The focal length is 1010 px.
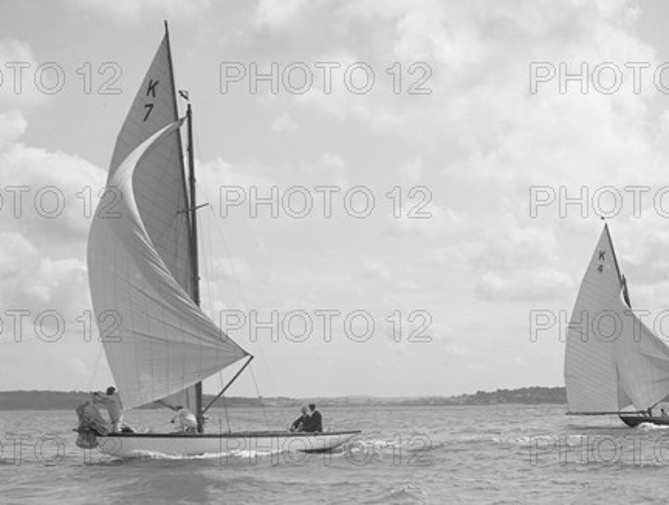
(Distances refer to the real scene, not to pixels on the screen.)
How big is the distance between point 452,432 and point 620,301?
684 inches

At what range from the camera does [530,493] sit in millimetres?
25257

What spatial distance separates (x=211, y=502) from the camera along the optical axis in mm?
23006

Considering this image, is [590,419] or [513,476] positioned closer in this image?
[513,476]

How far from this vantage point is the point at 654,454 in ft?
128

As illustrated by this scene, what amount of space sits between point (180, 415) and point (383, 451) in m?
14.1

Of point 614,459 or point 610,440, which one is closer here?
point 614,459

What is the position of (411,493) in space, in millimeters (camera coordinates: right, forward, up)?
(1907, 24966, -5997)

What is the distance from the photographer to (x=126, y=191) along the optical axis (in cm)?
3124

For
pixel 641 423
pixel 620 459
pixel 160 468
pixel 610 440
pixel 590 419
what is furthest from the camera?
pixel 590 419

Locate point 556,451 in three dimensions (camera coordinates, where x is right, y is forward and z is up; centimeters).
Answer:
(967, 4347, -866)

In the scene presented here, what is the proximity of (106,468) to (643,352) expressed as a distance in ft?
117

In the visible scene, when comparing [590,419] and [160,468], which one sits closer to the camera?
[160,468]

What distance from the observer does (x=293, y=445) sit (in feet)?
112

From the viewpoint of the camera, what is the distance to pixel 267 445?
108 feet

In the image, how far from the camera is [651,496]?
24.0m

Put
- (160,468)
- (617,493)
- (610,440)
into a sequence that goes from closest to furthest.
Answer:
(617,493) < (160,468) < (610,440)

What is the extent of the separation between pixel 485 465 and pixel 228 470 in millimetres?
10552

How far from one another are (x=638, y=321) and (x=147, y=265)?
113 feet

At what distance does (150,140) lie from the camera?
32.8 metres

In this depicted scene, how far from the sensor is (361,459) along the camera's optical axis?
37.7 m

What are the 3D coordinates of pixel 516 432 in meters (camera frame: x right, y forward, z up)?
(12.39, 68.16, -12.29)

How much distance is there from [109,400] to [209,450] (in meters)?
3.79
